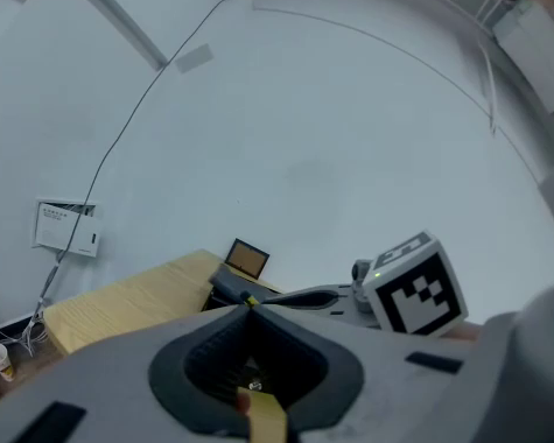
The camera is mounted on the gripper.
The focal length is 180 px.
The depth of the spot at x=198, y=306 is 35.3 centimeters.
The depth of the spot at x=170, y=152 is 67.6 centimeters.
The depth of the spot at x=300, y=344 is 7.0 centimeters.
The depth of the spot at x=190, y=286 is 40.8 centimeters.
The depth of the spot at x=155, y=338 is 5.8 centimeters.
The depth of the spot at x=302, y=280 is 69.9 centimeters.
